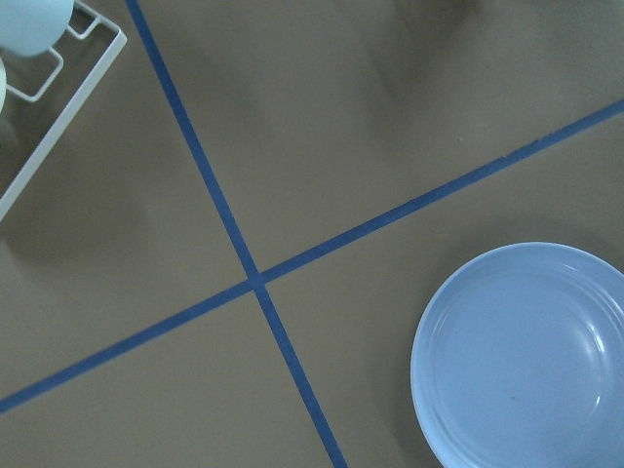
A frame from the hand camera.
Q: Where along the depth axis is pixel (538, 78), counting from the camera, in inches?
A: 16.1
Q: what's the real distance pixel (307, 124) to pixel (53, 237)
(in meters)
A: 0.245
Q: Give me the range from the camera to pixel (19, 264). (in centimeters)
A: 39.3
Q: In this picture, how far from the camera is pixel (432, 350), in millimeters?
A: 364
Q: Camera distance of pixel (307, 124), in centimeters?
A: 40.9
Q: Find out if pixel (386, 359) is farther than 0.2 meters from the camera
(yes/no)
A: yes
